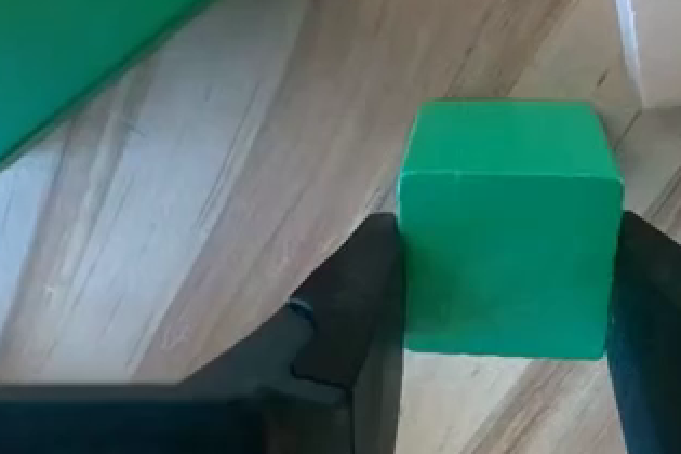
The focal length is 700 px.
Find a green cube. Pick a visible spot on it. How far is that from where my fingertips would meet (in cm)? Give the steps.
Where the fingertips would meet: pixel (504, 252), depth ≈ 11.0 cm
Green cube: pixel (509, 189), depth ≈ 9.3 cm
Ahead = object depth - fingertip depth = 9.3 - 11.0 = -1.7 cm
Right of the fingertips ≈ -0.1 cm
Down from the fingertips ≈ -1.1 cm
Total distance = sqrt(ahead^2 + right^2 + down^2) = sqrt((-1.7)^2 + (-0.1)^2 + (-1.1)^2) = 2.0 cm
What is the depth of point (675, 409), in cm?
7.4
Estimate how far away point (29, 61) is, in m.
0.111
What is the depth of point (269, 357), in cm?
6.3
